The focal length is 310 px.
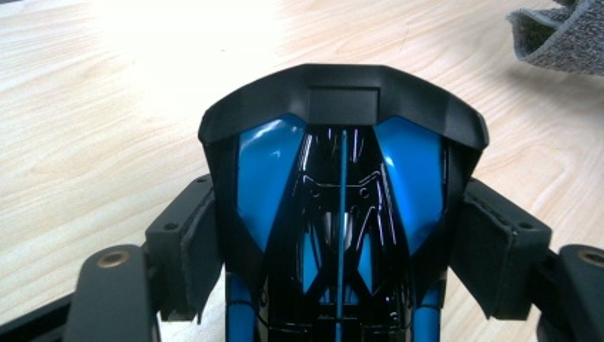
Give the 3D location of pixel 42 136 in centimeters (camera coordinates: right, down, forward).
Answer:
(-16.0, -2.2, 18.9)

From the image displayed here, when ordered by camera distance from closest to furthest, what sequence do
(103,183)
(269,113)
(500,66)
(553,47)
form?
(269,113), (103,183), (553,47), (500,66)

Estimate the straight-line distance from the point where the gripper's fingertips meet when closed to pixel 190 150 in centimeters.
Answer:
11.9

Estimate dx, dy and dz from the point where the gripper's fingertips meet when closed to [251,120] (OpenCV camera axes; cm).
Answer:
(-2.1, -1.9, -4.3)

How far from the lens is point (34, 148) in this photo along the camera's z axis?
0.183m

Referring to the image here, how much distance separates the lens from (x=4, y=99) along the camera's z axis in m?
0.200

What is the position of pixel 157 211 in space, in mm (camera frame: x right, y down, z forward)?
(-81, 23, 173)

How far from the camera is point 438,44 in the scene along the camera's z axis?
0.303 meters

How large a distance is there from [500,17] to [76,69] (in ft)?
1.395

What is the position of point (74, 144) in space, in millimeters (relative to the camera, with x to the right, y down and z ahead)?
(-140, -16, 189)

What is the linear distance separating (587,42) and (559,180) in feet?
0.352

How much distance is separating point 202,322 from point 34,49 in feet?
0.775

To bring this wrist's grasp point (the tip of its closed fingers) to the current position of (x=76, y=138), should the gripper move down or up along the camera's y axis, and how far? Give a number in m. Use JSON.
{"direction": "up", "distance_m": 0.028}

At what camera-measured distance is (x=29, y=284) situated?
14.5cm

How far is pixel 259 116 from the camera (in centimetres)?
7.0

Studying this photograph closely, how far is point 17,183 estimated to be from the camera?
17.1cm

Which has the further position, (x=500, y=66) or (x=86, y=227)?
(x=500, y=66)

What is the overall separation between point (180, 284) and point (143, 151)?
151 mm

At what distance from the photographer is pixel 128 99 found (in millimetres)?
214

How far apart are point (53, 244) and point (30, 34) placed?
181 mm

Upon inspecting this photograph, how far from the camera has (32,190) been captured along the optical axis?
0.170 metres

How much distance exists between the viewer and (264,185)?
0.076 m

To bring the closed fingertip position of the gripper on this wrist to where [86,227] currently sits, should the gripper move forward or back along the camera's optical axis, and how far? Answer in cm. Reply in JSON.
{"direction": "forward", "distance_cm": 4.9}

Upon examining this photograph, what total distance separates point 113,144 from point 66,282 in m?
0.084

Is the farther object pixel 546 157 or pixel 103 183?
pixel 546 157

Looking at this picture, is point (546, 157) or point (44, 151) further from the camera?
point (546, 157)

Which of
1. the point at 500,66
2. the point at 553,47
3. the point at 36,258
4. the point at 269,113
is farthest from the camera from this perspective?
the point at 500,66
